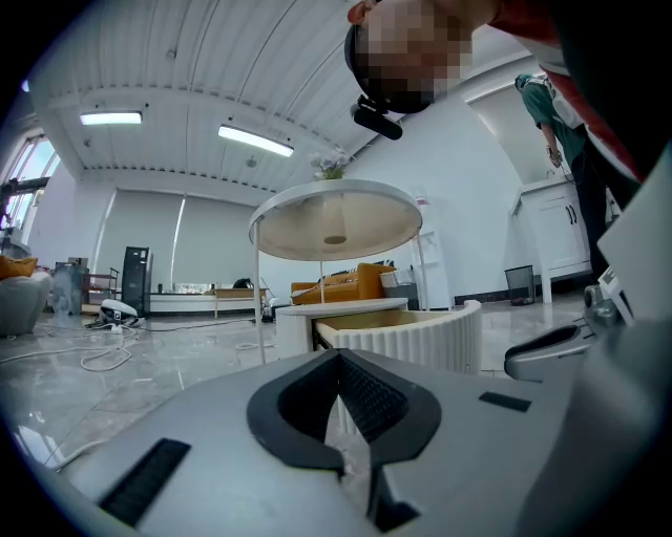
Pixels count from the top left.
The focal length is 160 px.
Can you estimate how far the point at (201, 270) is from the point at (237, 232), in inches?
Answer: 43.5 inches
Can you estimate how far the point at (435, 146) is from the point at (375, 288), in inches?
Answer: 77.2 inches
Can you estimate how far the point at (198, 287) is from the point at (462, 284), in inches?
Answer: 160.4 inches
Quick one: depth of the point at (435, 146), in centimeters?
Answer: 150.5 centimeters
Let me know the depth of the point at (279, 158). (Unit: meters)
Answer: 2.578 meters
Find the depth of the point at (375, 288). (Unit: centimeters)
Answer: 156.5 centimeters
